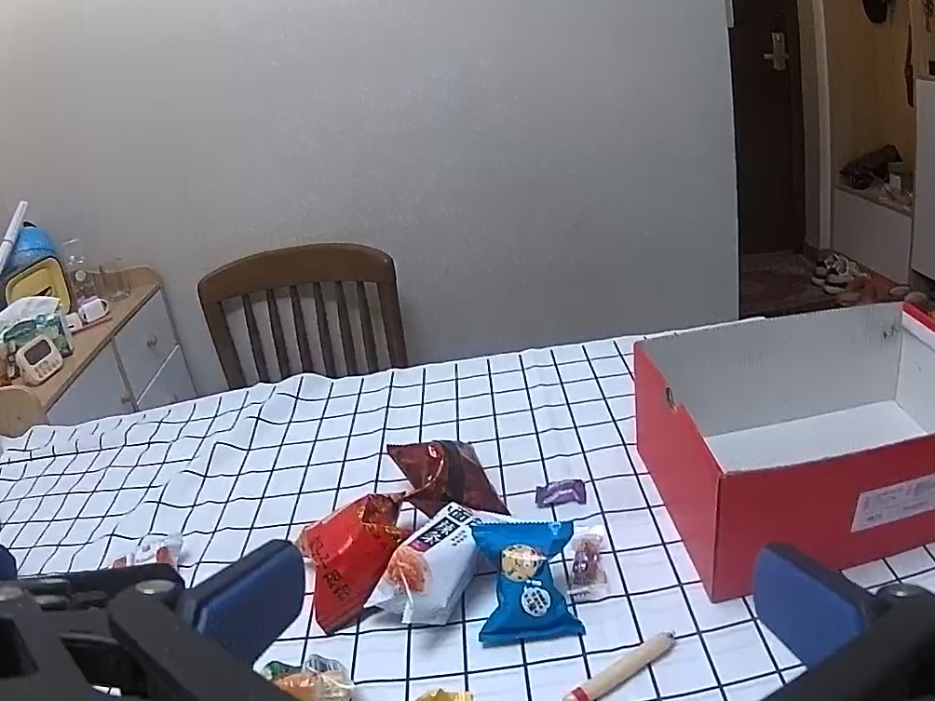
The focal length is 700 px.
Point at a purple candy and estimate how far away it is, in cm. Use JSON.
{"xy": [559, 492], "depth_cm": 54.9}
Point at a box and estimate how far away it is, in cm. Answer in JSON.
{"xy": [906, 447], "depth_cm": 38.2}
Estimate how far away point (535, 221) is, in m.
1.377
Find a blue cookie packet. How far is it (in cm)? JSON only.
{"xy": [534, 611], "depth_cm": 41.4}
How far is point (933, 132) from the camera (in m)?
2.068
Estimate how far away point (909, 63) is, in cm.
215.2
